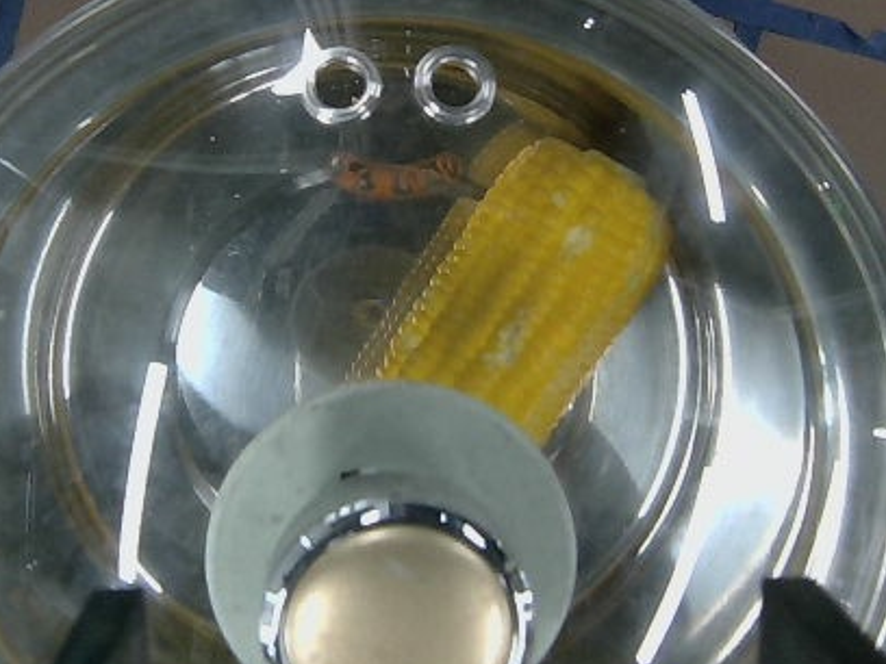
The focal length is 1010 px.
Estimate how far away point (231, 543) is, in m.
0.18
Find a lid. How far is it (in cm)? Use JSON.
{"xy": [437, 166], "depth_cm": 29.3}
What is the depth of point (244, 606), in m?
0.18
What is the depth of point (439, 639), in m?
0.16
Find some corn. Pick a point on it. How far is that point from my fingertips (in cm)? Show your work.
Where the fingertips would meet: at (445, 604), depth ≈ 16.0 cm
Corn: at (533, 274), depth ≈ 24.8 cm
Forward = object depth − fingertip depth = 24.8 − 16.0 = 8.8 cm
Right of the fingertips ≈ 2.8 cm
Down from the fingertips ≈ -4.9 cm
Total distance = √(forward² + right² + down²) = √(8.8² + 2.8² + (-4.9)²) = 10.5 cm
